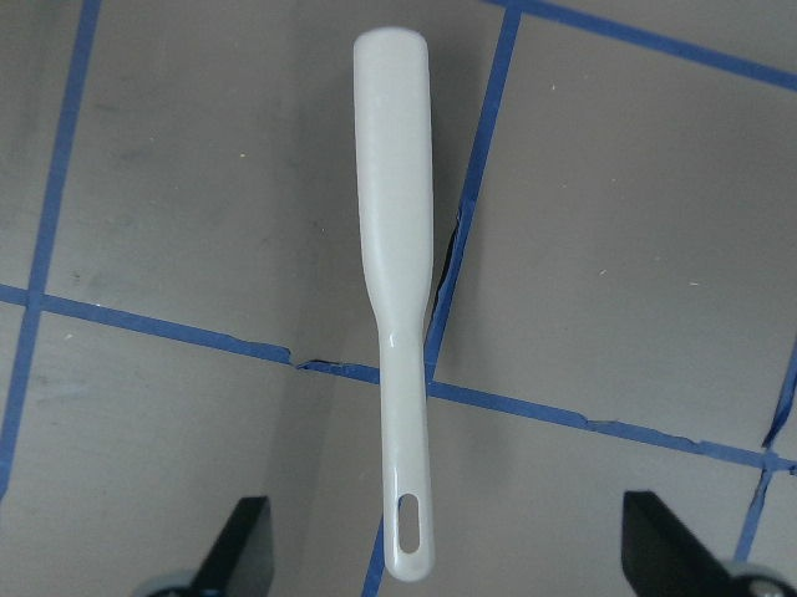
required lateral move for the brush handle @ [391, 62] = left
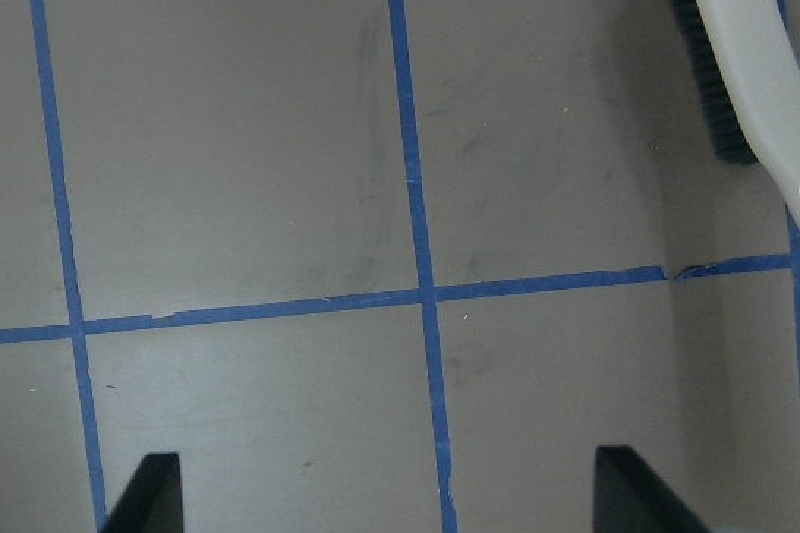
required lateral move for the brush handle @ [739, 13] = right
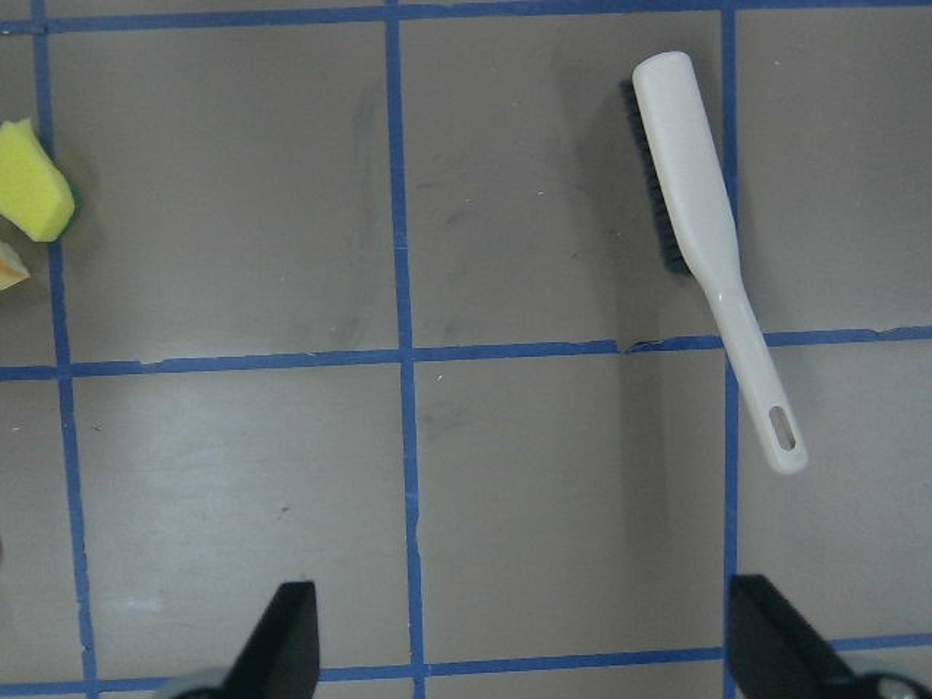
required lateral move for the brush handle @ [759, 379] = right
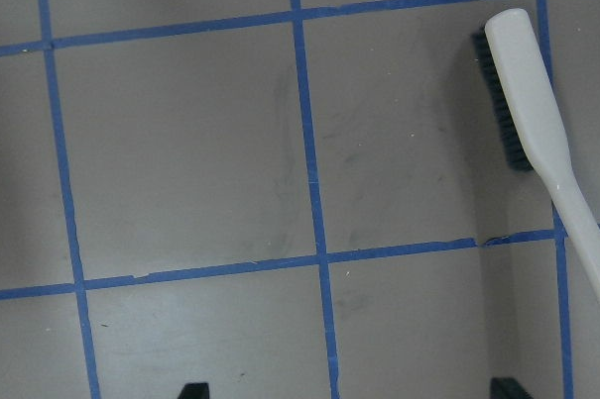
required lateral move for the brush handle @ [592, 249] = right
